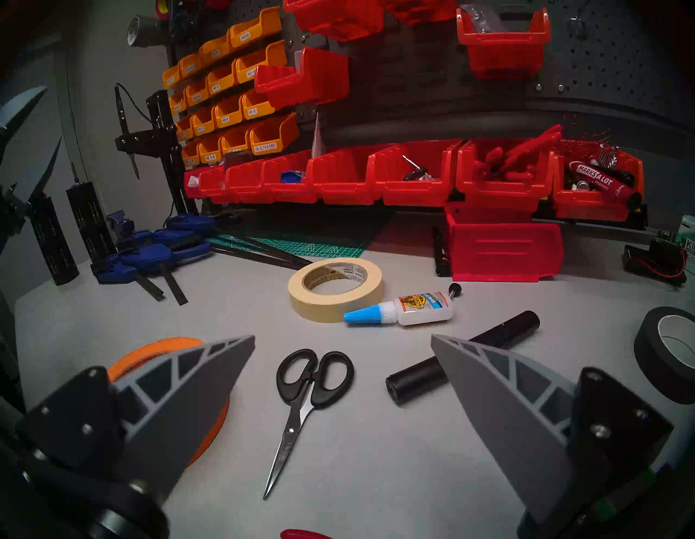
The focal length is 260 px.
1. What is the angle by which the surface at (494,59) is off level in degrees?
47
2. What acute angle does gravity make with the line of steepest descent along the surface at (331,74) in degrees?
7
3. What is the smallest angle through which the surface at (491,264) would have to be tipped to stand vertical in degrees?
6
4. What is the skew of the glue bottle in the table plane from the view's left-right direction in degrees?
2
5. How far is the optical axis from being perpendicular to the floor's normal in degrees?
27
